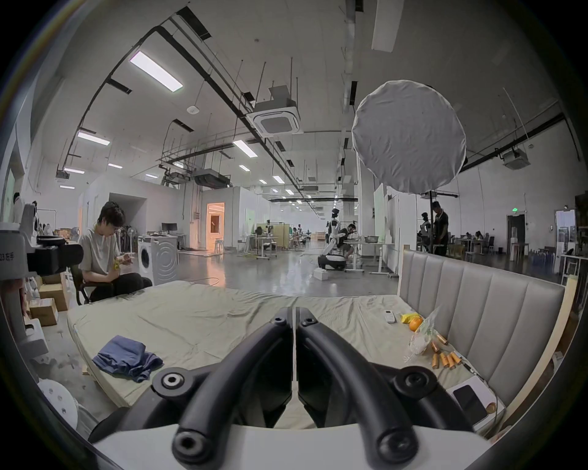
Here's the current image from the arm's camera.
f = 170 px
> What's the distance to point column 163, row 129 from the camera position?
I'd say 5.103 metres.
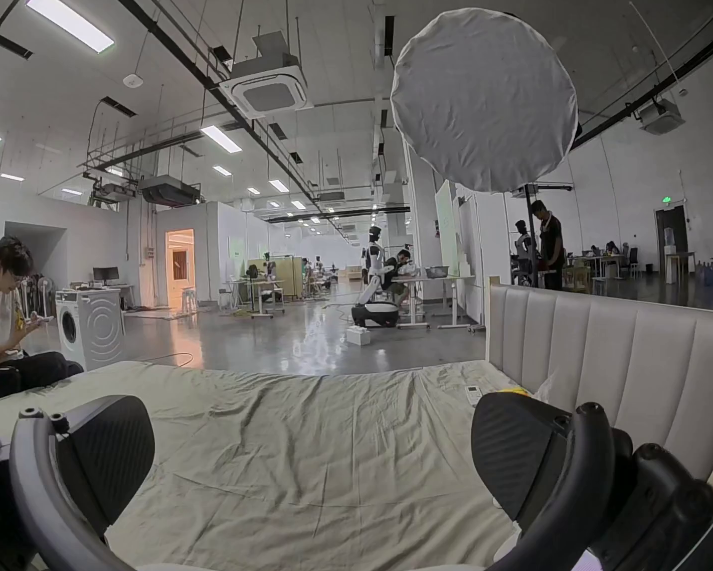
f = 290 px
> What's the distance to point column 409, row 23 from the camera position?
I'd say 3.644 metres.
